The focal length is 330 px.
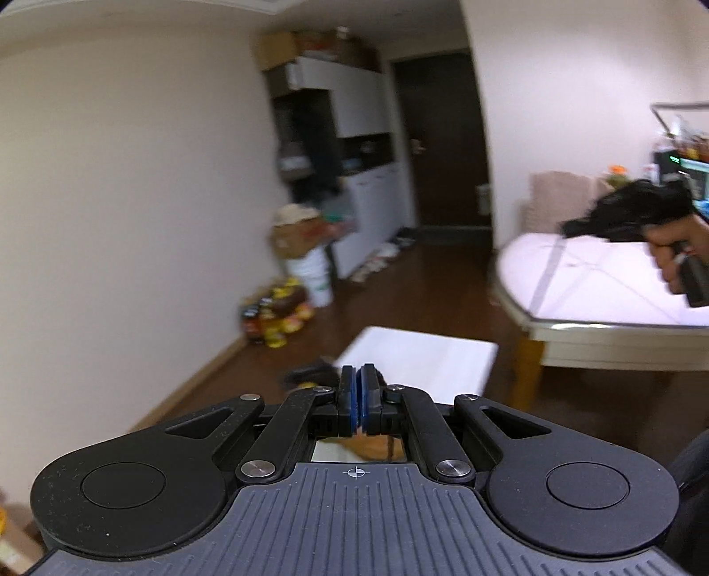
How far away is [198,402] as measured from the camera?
1.777 meters

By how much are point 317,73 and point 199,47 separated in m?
1.000

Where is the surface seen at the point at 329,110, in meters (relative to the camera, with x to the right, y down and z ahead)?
(-0.230, -1.463, 2.434)

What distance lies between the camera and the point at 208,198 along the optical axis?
76.66 inches

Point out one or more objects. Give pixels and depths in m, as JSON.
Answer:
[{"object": "shoe", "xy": [308, 377], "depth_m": 0.631}]

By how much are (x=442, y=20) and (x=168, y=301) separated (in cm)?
313.7

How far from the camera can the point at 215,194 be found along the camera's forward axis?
199.2 centimetres

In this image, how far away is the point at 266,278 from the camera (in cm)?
245.7

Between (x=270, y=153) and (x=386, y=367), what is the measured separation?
212.9 cm

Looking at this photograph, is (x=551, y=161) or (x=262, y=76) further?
(x=262, y=76)

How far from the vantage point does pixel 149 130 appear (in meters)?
1.486

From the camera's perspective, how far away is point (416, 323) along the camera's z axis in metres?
2.142

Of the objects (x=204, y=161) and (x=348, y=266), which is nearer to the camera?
(x=204, y=161)

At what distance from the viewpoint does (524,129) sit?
167.3 centimetres

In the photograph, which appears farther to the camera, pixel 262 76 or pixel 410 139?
pixel 410 139

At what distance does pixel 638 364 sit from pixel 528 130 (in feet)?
5.203

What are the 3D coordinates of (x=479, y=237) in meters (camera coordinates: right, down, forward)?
(1.284, -0.555, 3.307)

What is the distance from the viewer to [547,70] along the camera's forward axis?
1409 millimetres
